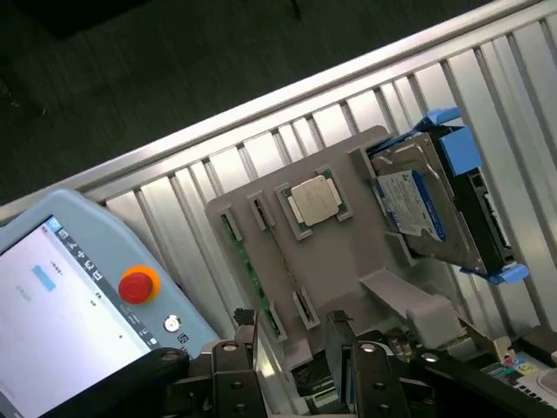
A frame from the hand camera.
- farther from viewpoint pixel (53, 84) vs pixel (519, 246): pixel (53, 84)
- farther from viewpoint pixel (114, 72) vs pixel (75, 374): pixel (114, 72)
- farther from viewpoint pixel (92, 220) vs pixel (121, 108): pixel (121, 108)
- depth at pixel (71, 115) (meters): 1.174
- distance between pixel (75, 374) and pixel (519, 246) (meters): 0.490
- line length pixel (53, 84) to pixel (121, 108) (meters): 0.244
